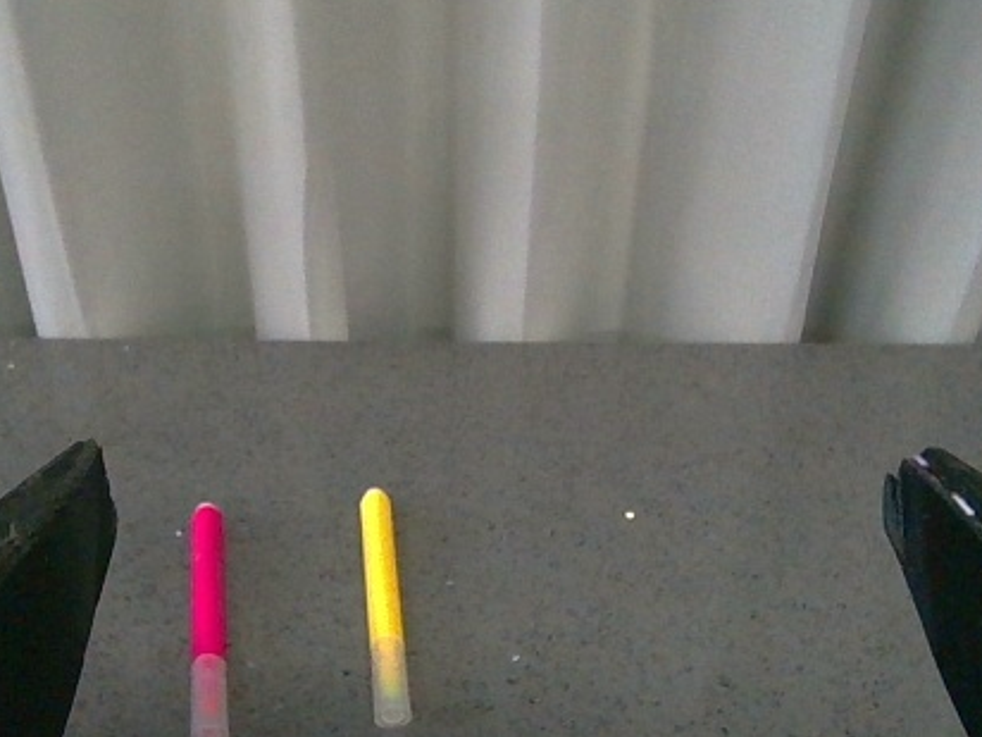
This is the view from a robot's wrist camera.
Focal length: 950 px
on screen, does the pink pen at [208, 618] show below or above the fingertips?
Below
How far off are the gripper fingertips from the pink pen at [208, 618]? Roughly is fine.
About 374 mm
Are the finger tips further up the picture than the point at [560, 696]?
Yes
